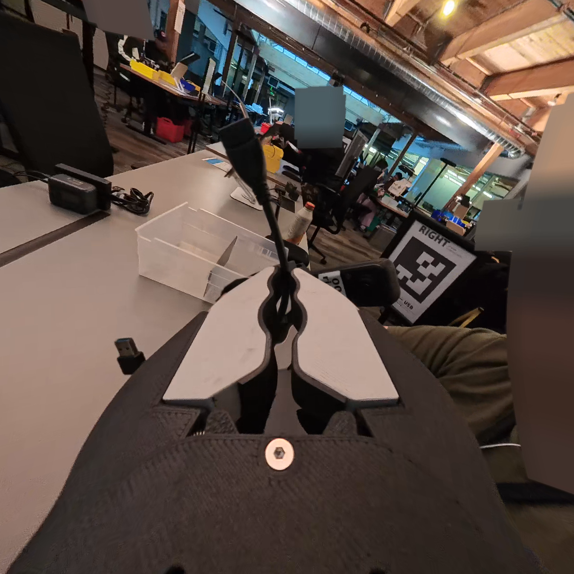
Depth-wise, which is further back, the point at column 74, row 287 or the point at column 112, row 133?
point at column 112, row 133

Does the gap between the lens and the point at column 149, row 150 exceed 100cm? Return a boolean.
true

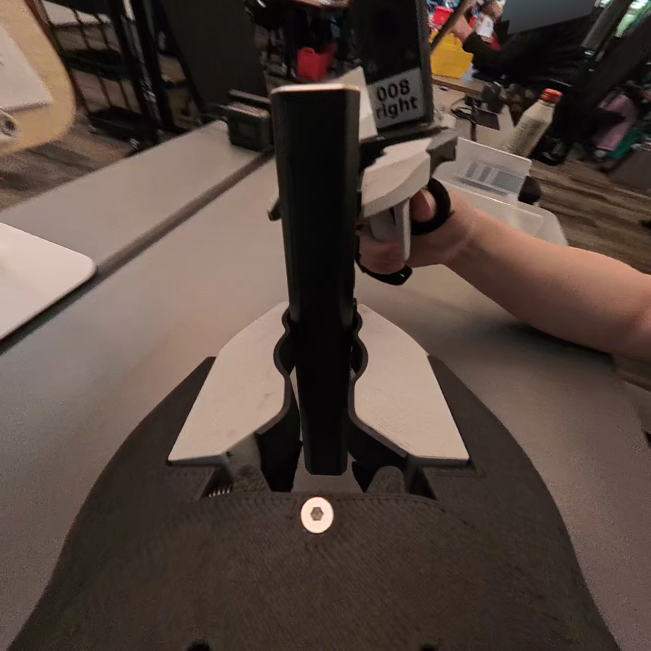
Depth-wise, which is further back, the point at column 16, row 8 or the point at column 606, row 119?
point at column 606, row 119

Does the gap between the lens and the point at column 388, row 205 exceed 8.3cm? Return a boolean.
true

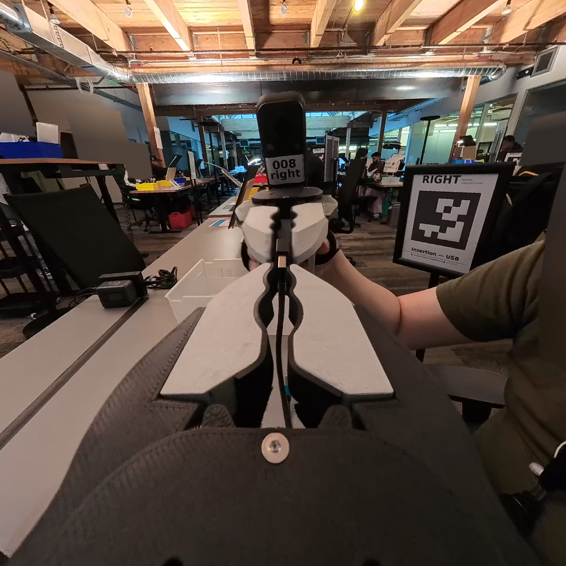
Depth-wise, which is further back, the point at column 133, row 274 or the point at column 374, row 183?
point at column 374, row 183

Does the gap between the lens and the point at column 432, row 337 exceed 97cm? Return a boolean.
false

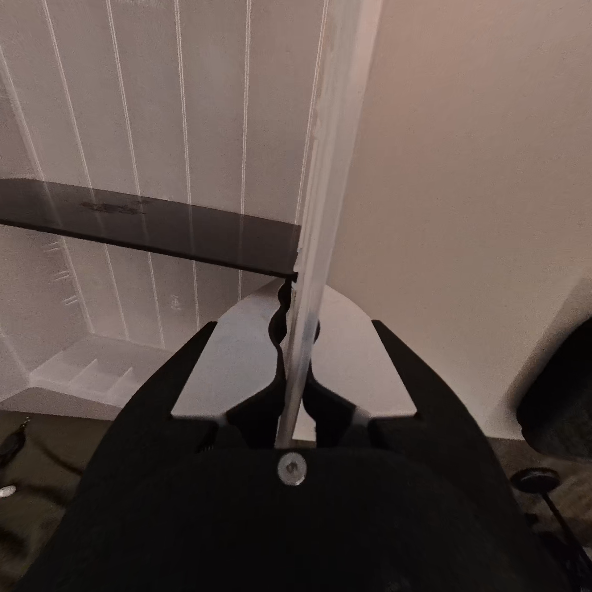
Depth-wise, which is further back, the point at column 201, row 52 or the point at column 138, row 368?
point at column 138, row 368

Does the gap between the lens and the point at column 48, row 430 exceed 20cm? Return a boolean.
true

